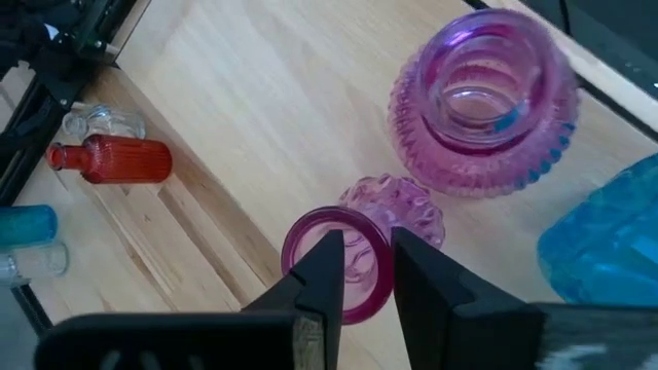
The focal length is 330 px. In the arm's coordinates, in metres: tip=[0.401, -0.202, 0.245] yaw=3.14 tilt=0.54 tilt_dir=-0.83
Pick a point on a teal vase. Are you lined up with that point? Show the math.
Teal vase: pixel (608, 247)
Spot straight below the gripper: (368, 241)
Gap right in the picture ~ 0.071 m
Gap up in the picture ~ 0.000 m
Picture right, in the arm's axes = (cos(yaw), sin(yaw)) = (cos(3.14), sin(3.14)) = (-1.000, 0.002)
Picture up, in the arm's axes = (-sin(yaw), cos(yaw)) = (-0.002, -1.000)
Move = gap right * picture right + gap up * picture up = 0.071 * (-1.000, 0.002) + 0.000 * (-0.002, -1.000) = (-0.071, 0.000) m
Target = tip + move = (0.401, -0.202) + (-0.071, 0.000) = (0.330, -0.202) m
Distance to move = sqrt((-0.071)**2 + 0.000**2) = 0.071 m
Lined up (within 0.02 m)? 0.071 >= 0.02, so no
